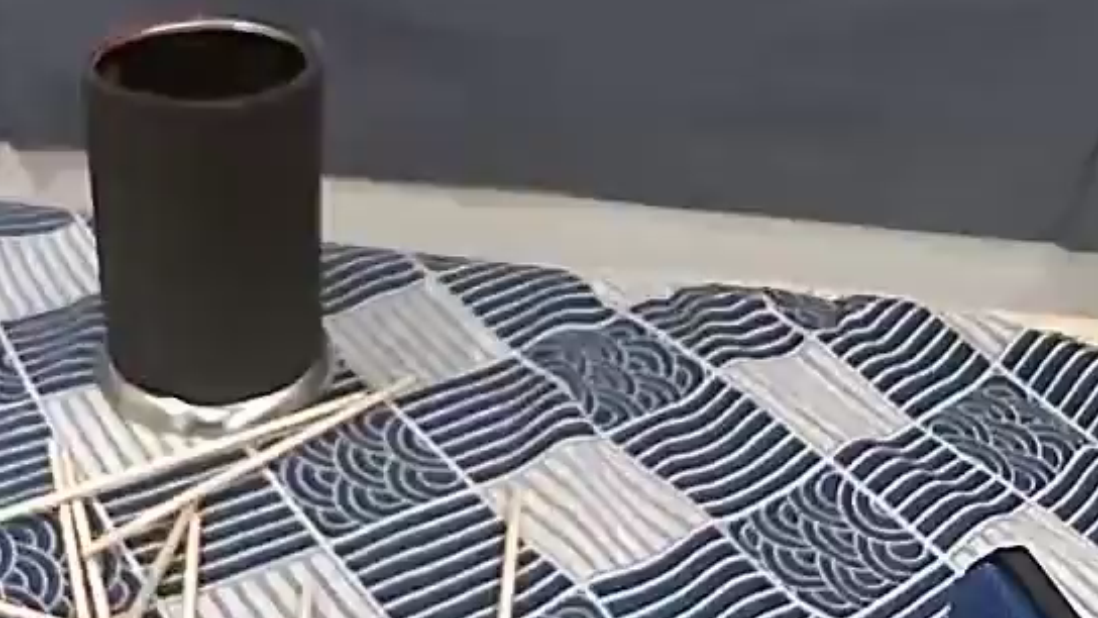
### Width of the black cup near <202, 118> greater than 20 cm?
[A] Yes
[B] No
[B] No

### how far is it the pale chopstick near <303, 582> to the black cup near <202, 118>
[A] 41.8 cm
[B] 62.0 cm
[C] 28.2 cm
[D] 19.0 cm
[D] 19.0 cm

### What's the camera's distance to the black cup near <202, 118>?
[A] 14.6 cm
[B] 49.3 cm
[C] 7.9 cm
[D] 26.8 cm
[B] 49.3 cm

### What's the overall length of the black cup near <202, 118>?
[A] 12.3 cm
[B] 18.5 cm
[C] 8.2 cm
[B] 18.5 cm

